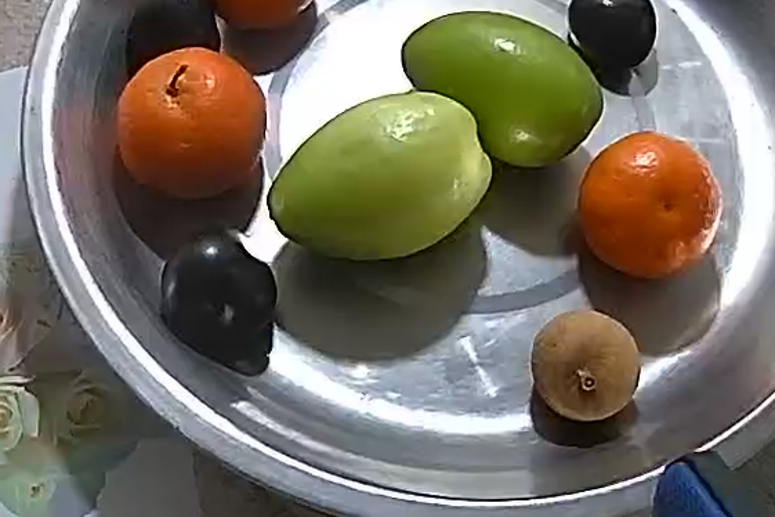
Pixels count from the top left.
which is smaller irl, the steel bowl at (x=393, y=408) or the dark cherry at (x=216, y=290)
Options: the dark cherry | the steel bowl
the dark cherry
In the picture, would the steel bowl at (x=393, y=408) be moved right or left to get to the dark cherry?
Options: right | left
left
Which way, up or down in the image, would the steel bowl at (x=393, y=408) have to slide to end up at the dark cherry?
Options: down | up
up
